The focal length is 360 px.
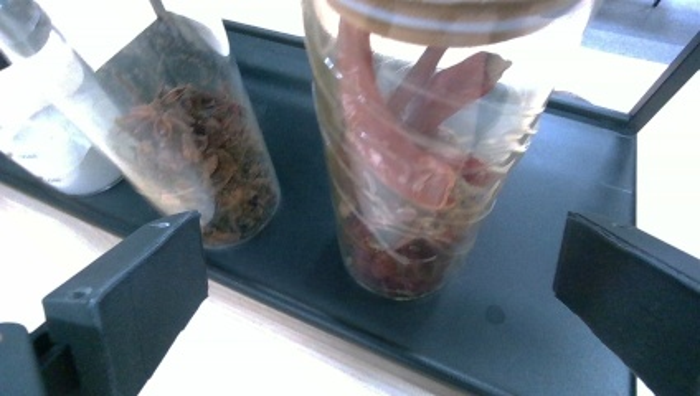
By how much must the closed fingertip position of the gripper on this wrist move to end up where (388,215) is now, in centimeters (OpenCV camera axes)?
(0.4, -0.1, 0.4)

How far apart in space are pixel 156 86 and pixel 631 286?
0.461 feet

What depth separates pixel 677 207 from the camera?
0.213 meters

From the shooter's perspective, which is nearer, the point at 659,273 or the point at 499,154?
the point at 659,273

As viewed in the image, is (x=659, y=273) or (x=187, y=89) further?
(x=187, y=89)

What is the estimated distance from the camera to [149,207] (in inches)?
8.61

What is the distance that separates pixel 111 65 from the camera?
109 millimetres

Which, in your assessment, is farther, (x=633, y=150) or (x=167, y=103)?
(x=633, y=150)

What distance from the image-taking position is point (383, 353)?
16.6 centimetres

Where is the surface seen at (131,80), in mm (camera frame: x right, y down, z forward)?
(-70, -38, 114)

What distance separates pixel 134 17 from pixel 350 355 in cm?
16.3

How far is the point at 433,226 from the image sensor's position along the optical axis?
0.118m

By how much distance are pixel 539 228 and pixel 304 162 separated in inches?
5.68

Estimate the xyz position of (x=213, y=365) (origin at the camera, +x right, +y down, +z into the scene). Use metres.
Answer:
(-0.067, 0.084, 0.177)

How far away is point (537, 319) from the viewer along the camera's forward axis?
0.171m

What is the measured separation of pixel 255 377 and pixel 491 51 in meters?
0.172

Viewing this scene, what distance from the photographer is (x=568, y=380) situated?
0.156 m

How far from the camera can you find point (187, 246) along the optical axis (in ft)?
0.260

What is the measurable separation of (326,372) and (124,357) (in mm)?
131

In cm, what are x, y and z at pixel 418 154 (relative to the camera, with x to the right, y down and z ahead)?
(1.8, -1.1, 9.1)

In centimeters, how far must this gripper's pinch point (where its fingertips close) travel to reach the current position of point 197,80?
8.1

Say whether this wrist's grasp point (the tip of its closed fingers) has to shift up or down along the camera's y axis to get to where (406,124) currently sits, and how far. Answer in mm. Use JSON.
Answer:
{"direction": "up", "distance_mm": 24}

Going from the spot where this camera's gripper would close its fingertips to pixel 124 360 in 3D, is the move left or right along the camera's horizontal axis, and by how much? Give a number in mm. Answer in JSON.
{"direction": "left", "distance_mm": 46}

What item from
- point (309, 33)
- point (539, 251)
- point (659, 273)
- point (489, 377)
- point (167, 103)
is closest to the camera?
point (659, 273)

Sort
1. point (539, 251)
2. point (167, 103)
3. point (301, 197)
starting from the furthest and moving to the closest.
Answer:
point (301, 197) > point (539, 251) > point (167, 103)

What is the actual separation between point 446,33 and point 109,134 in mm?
122

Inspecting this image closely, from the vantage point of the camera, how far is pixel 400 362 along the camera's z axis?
164 mm
